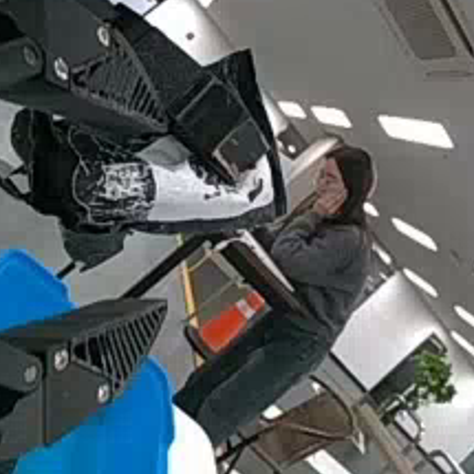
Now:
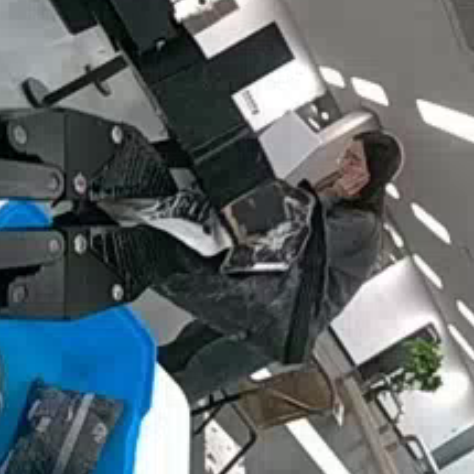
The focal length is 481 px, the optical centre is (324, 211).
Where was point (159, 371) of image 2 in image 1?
[174, 408]
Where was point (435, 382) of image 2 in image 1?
[449, 391]
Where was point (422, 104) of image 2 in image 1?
[383, 120]
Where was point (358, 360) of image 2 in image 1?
[368, 385]
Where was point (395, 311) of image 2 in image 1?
[396, 329]
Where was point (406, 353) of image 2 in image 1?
[415, 368]
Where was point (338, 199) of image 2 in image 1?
[320, 219]
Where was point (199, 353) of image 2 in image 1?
[209, 398]
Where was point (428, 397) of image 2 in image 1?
[445, 408]
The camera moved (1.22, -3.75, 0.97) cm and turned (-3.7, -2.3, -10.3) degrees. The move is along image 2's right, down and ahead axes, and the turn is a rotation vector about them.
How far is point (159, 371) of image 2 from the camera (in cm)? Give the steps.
In image 1: (174, 408)
Lens distortion: small
With the camera's turn undone = (174, 408) rotated by (3.7, 2.3, 10.3) degrees = (169, 344)
Shift in y = 344 - 371 = -27 px
Pixels from centre = 344 - 211 = 133 px
Depth = (focal length * move down - pixels from centre * move ahead) / shift = (481 * (-3.75) - 133 * 0.97) / (-27) = (-1803.75 - 129.01) / (-27) = -1932.76 / (-27) = 71.6 cm
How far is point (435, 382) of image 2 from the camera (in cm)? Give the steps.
In image 1: (449, 391)
Lens distortion: small
With the camera's turn undone = (449, 391) rotated by (3.7, 2.3, 10.3) degrees = (435, 379)
Shift in y = 379 - 382 = -3 px, too small to triangulate
Depth by eye ~ 757.4 cm
